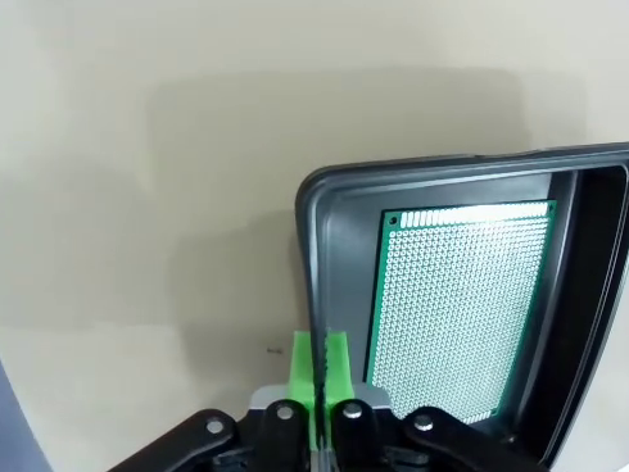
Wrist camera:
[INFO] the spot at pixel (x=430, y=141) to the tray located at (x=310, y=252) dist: 7.9 cm
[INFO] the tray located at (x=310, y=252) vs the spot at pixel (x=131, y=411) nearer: The tray located at (x=310, y=252)
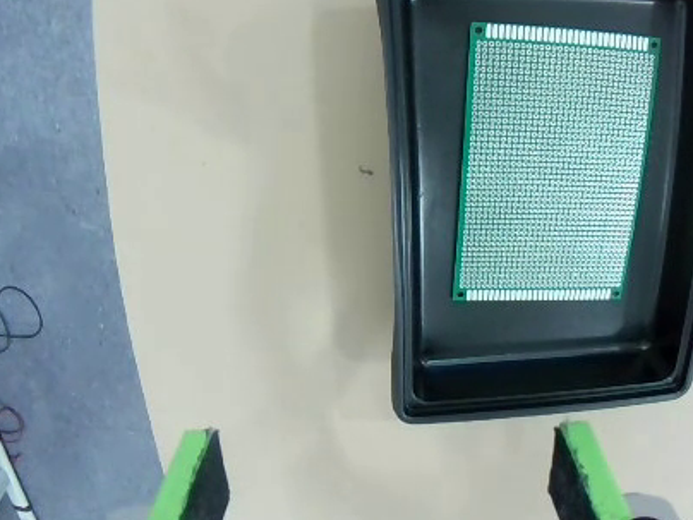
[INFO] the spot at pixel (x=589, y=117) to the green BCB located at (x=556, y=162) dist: 2.3 cm
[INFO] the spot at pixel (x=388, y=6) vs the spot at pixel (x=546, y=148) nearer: The spot at pixel (x=388, y=6)
